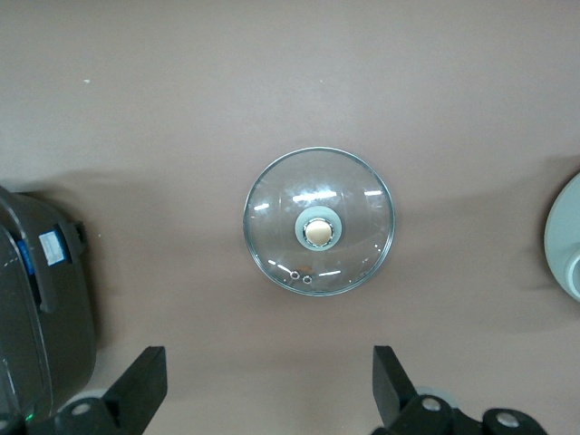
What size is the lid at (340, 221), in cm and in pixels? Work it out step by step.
Physical size ≈ 23.5 cm
Endpoints: (244, 221), (394, 221)
Size in pixels = 394 − 244 = 150 px
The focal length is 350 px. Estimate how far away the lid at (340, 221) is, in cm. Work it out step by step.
Depth = focal length × physical size ÷ size in pixels = 350 × 23.5 ÷ 150 = 54.8 cm
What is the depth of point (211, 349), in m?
0.603
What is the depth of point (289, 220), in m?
0.555
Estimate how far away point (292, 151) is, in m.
0.537
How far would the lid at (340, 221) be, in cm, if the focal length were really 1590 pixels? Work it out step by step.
Depth = focal length × physical size ÷ size in pixels = 1590 × 23.5 ÷ 150 = 249.1 cm
